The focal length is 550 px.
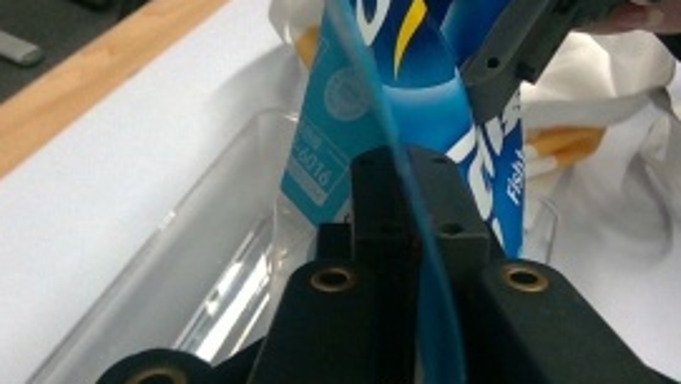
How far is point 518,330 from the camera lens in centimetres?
6.0

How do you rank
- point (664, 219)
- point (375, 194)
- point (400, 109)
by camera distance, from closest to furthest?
point (375, 194)
point (400, 109)
point (664, 219)

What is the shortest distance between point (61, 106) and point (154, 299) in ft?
0.688

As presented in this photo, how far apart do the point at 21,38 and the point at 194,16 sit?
1233 mm

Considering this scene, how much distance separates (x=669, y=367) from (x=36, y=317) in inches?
13.05

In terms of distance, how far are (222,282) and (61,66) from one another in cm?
27.3

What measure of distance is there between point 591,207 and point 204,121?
0.903 ft

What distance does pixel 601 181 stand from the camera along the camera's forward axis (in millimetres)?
381

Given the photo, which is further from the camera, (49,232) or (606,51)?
(606,51)

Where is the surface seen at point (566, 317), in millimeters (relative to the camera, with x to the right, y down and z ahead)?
(26, 14, 62)

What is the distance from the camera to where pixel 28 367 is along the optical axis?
0.264 metres

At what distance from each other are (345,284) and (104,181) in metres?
0.316

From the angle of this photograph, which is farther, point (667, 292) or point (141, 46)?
point (141, 46)

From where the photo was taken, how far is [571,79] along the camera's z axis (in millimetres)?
365

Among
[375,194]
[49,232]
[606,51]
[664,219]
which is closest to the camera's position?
[375,194]

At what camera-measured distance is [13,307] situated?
0.285 meters

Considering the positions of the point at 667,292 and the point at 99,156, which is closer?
the point at 667,292

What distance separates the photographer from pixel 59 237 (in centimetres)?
31.6

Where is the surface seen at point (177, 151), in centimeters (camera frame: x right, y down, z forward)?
(-11.1, -2.8, 37.2)

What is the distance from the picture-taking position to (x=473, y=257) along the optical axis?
7.4 cm

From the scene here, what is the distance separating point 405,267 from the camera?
7.8cm

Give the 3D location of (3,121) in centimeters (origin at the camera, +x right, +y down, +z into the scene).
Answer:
(-24.9, -5.2, 40.3)

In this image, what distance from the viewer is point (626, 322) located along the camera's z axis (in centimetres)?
30.4
